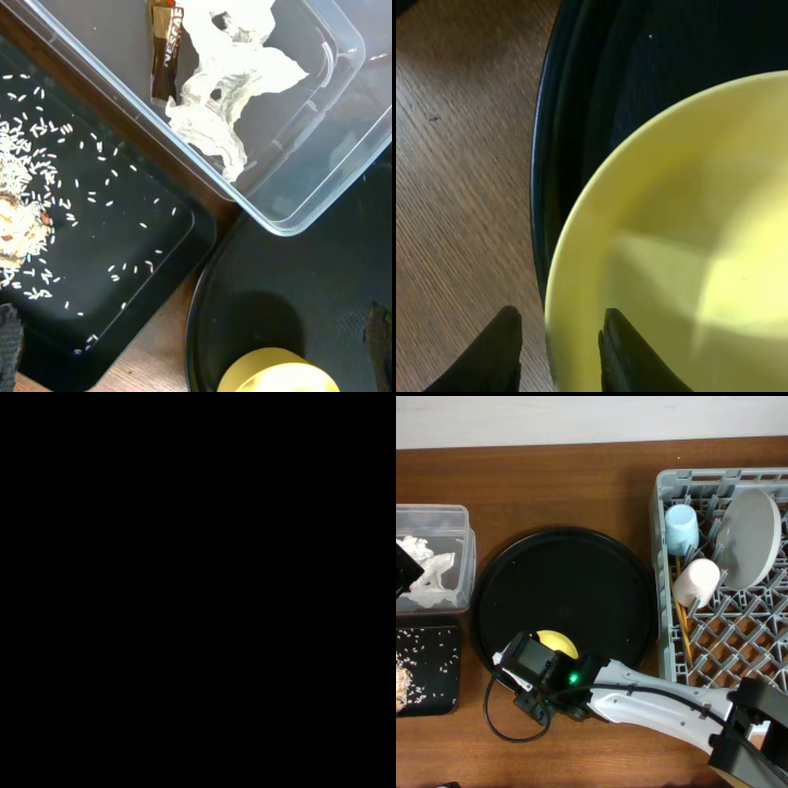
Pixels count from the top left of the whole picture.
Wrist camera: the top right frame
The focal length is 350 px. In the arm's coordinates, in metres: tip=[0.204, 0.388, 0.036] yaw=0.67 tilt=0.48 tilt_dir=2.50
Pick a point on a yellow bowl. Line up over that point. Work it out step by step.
Yellow bowl: at (725, 240)
Where the gripper would land: (557, 324)
Gap right in the image ≈ 0.052 m
Gap up in the image ≈ 0.021 m
Image right, in the arm's axes = (cos(yaw), sin(yaw)) = (cos(0.67), sin(0.67)) = (0.784, 0.621)
Image up, in the arm's axes = (-sin(yaw), cos(yaw)) = (-0.621, 0.784)
Move = gap right × image right + gap up × image up = 0.052 × (0.784, 0.621) + 0.021 × (-0.621, 0.784) = (0.028, 0.049) m
Goal = tip + move = (0.204, 0.388) + (0.028, 0.049) = (0.232, 0.437) m
Distance to move = √(0.028² + 0.049²) = 0.056 m
Lined up before moving (within 0.02 m)? 0.056 ≥ 0.02, so no
